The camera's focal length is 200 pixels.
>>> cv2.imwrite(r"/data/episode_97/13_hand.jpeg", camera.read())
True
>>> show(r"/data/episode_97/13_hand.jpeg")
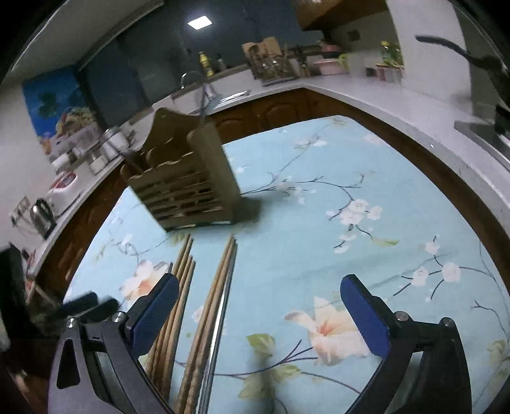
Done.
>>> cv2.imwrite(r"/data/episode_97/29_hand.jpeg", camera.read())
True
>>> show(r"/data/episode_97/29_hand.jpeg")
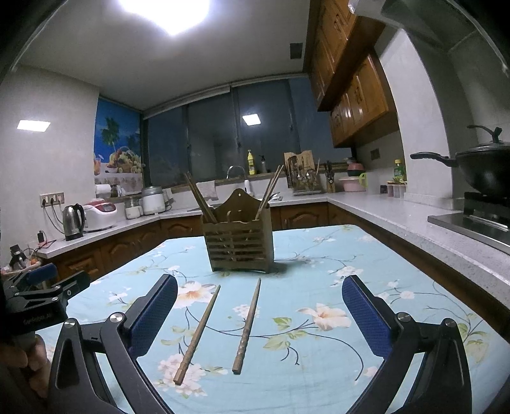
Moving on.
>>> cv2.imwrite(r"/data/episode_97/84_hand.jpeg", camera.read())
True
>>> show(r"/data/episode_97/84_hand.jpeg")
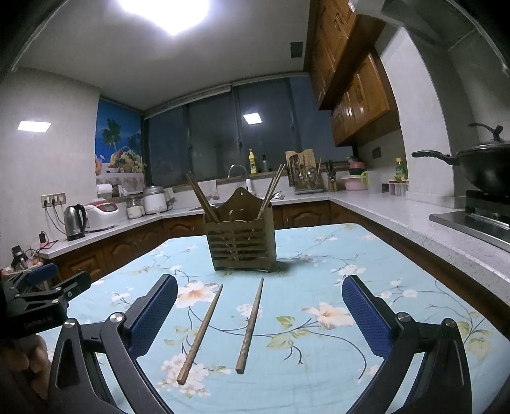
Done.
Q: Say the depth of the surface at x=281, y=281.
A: 14.0 inches
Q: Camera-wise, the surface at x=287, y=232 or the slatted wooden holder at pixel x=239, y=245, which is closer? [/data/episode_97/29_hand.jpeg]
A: The slatted wooden holder at pixel x=239, y=245
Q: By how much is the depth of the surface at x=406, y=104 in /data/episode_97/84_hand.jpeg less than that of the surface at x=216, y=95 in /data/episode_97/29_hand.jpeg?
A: 58.4 inches
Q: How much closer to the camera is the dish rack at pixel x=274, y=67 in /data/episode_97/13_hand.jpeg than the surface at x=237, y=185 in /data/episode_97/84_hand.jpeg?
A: 34.1 inches
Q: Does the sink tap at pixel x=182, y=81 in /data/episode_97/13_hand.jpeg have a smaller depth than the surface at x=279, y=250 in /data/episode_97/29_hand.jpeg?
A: No
